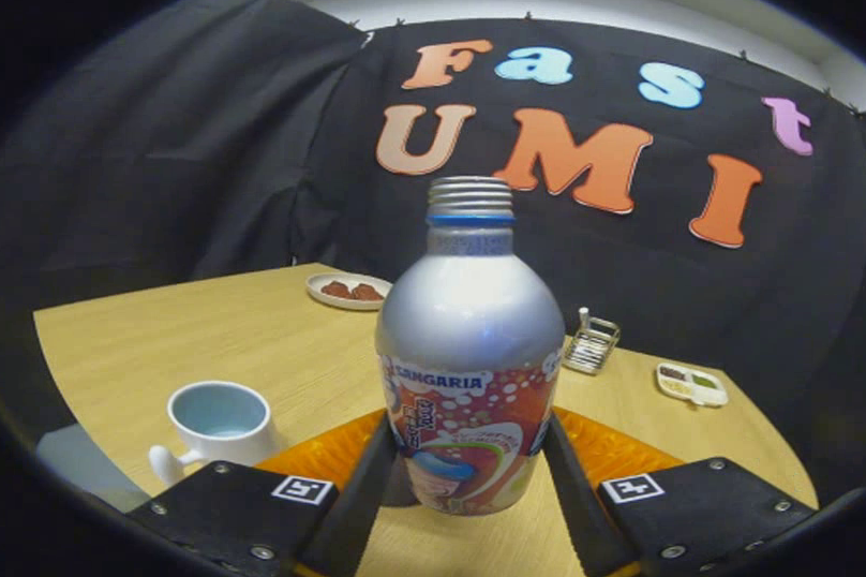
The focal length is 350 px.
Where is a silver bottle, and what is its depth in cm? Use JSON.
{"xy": [473, 324], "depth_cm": 10.1}
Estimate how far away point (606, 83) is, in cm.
68.6
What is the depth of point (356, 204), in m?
1.028
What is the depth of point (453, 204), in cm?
11.0
